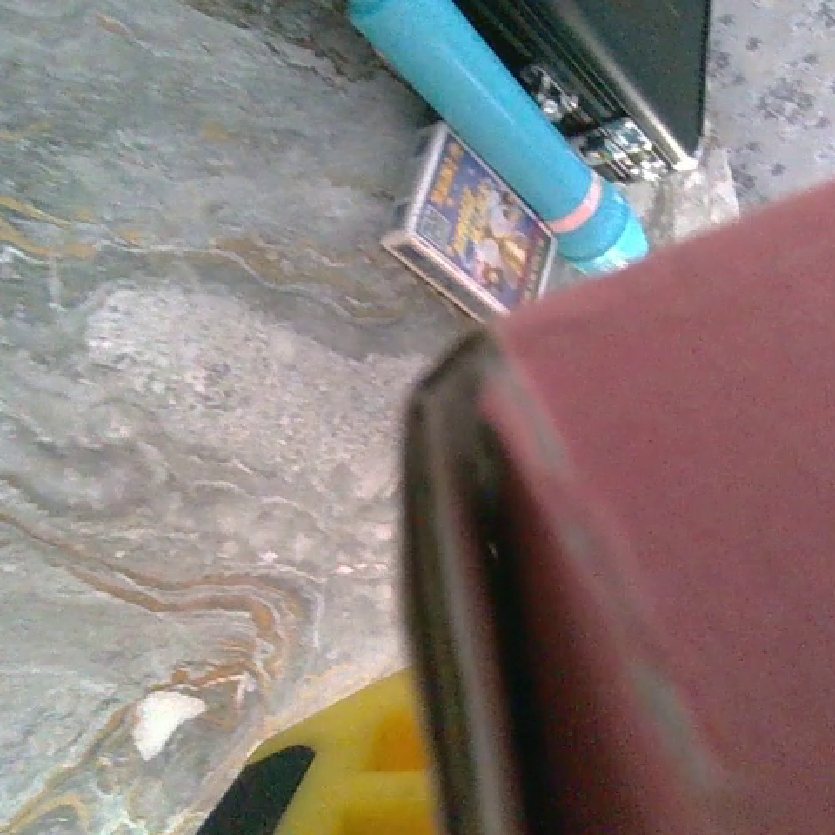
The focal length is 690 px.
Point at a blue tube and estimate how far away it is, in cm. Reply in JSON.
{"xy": [423, 35], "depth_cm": 25.0}
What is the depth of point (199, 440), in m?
0.221
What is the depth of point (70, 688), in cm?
18.9
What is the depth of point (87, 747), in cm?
19.2
